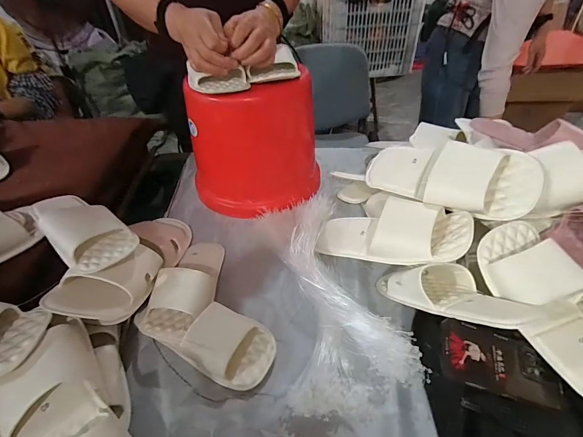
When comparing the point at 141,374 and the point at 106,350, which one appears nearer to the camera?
the point at 106,350

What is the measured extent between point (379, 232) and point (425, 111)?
3.365 ft

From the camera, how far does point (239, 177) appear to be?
0.678 m

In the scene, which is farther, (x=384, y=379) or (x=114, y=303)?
(x=114, y=303)

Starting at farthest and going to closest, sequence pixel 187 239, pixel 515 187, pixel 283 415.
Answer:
pixel 187 239 > pixel 515 187 > pixel 283 415

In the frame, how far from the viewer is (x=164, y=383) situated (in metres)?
0.443

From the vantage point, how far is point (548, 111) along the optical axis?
2076 mm

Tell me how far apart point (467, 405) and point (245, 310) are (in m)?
0.324

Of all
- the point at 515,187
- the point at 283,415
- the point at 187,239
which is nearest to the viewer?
the point at 283,415

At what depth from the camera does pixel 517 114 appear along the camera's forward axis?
2.119 meters

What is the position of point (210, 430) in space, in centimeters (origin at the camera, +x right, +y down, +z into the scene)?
(-10.1, 26.2, 39.2)

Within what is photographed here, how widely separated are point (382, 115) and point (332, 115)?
4.626 ft

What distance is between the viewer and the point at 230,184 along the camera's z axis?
0.688 m

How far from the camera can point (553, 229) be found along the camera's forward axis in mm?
501

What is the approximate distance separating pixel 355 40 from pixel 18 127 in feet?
5.066

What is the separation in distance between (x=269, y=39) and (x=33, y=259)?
51.4 cm

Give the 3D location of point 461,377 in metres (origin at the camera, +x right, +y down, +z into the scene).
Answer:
(0.195, 0.183, 0.372)

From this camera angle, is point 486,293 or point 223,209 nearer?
point 486,293

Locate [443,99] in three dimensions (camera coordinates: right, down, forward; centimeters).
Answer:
(56.4, -43.8, 129.0)

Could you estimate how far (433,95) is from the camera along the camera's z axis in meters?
1.308

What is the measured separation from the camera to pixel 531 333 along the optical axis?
428mm

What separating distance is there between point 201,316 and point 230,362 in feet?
0.238

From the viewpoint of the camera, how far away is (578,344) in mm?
412
